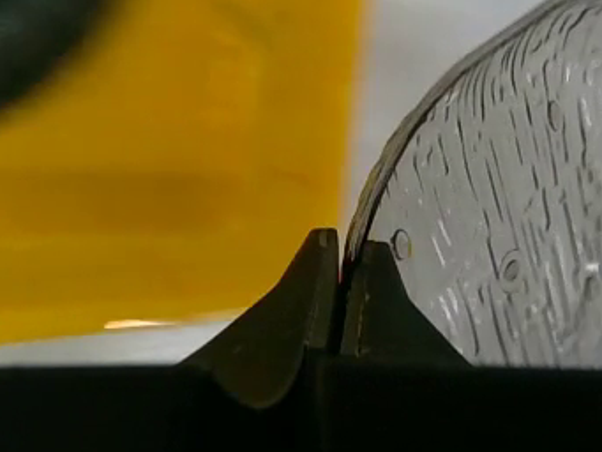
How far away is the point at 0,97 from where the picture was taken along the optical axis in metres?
0.221

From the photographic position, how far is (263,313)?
0.327ft

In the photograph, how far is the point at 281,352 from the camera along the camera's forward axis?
0.280 feet

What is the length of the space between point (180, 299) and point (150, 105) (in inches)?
3.31

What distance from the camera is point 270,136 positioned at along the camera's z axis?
0.278 metres

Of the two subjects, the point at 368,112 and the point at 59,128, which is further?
the point at 368,112

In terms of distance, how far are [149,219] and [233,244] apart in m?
0.037

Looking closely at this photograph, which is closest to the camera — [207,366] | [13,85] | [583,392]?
[583,392]

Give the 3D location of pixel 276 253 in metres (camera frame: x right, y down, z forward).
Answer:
(-0.009, 0.010, 0.276)

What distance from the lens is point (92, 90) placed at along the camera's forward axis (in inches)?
10.67

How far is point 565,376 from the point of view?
0.110ft

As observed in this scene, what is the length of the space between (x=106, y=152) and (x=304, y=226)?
84mm

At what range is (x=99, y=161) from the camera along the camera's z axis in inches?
11.03

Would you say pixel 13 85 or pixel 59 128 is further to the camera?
pixel 59 128

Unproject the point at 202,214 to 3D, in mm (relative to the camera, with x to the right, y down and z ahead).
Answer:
(-42, -5, 306)

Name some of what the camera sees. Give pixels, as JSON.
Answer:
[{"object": "grey plate", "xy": [556, 202]}]

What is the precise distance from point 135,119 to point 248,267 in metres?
0.075

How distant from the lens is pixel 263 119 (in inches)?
11.07
